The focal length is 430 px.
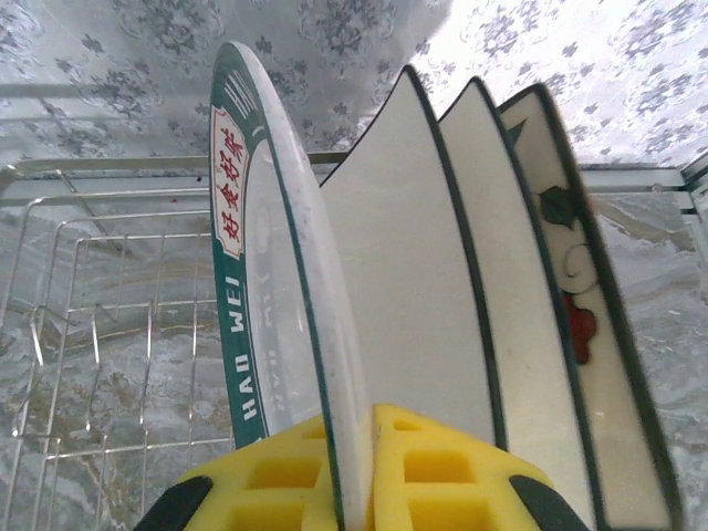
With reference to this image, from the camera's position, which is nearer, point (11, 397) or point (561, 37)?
point (561, 37)

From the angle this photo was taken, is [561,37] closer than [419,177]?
No

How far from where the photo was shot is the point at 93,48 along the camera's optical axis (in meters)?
0.295

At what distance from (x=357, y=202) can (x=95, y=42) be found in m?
0.217

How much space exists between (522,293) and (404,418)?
11.8cm

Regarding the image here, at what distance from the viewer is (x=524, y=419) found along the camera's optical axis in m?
0.171

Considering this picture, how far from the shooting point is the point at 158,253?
394mm

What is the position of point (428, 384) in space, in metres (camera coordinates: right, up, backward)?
(0.031, -0.051, -0.184)

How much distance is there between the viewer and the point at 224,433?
0.344 metres

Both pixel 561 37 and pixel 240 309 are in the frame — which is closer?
pixel 240 309

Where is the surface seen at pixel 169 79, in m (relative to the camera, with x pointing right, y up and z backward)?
(-0.141, 0.142, -0.326)

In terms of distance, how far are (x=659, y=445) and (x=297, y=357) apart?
139 mm

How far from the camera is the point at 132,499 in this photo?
32.2 cm

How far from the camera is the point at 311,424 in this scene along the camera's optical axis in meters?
0.082

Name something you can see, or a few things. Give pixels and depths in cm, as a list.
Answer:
- dish rack [100,332]: 36.4 cm
- round plate [277,277]: 17.5 cm

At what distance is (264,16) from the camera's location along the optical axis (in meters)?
0.284

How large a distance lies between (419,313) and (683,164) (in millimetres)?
486

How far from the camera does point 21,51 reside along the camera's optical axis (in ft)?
0.966
